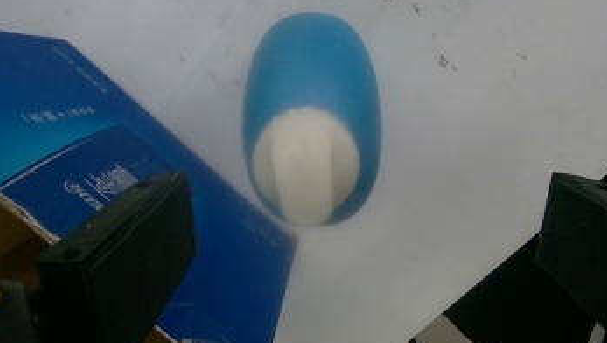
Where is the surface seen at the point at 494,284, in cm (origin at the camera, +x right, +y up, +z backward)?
(22.4, -13.2, -43.4)

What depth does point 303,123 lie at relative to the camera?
0.364ft

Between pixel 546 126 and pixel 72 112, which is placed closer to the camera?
pixel 72 112

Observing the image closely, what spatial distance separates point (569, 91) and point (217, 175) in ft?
0.94

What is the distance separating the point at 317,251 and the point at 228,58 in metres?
0.17

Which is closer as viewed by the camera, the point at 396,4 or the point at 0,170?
the point at 0,170

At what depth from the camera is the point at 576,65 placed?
27.2cm

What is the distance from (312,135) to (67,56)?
0.25 metres

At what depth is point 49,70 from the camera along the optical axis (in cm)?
25.1

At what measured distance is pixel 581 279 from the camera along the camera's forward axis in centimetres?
7.9

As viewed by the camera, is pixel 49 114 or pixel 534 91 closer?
pixel 49 114

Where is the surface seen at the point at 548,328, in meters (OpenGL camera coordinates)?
(0.297, -0.190, -0.445)

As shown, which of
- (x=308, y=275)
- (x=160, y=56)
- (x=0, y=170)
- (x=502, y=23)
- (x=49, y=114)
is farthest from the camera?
(x=308, y=275)

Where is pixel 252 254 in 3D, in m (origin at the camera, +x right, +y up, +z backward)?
(-0.035, -0.057, -0.267)

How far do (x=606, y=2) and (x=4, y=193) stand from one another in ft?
1.25

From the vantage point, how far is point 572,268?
8.2 centimetres

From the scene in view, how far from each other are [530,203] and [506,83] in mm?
104

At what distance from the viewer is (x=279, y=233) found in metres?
0.32

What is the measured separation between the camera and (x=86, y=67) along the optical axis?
28.8cm

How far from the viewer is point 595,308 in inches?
2.97

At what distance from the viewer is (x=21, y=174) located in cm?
17.5

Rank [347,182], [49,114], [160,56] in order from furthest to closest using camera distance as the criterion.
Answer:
[160,56] > [49,114] > [347,182]

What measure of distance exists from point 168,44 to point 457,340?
493 mm
